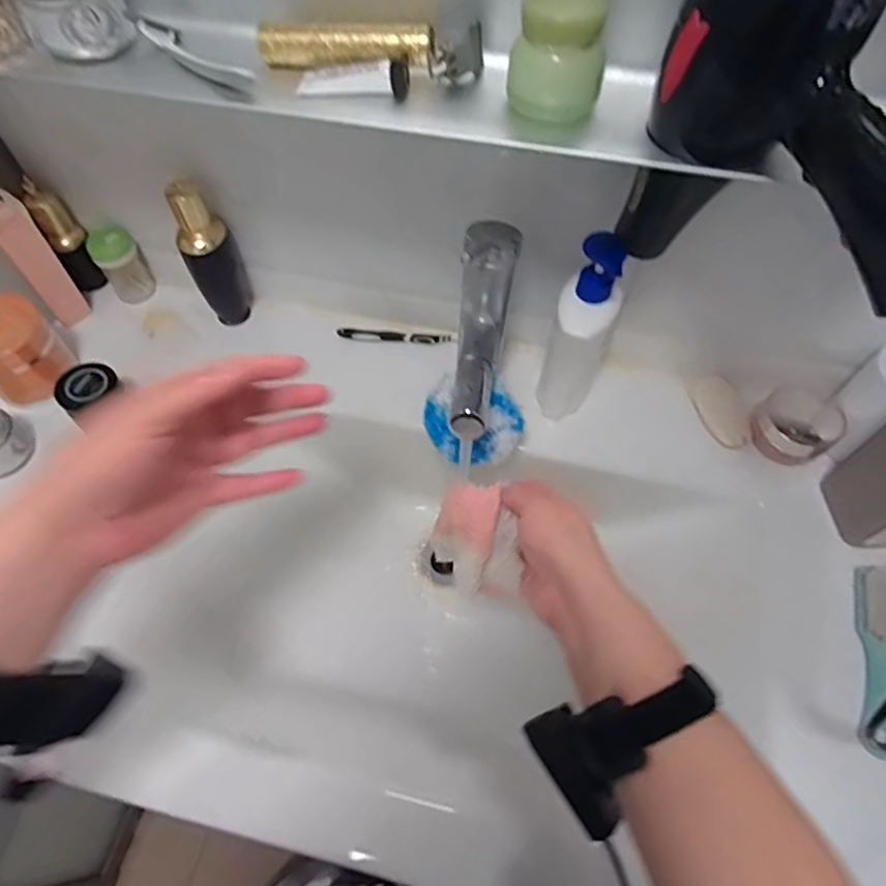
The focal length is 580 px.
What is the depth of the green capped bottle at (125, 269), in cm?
67.7
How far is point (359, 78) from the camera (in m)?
0.372
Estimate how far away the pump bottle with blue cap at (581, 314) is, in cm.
55.1
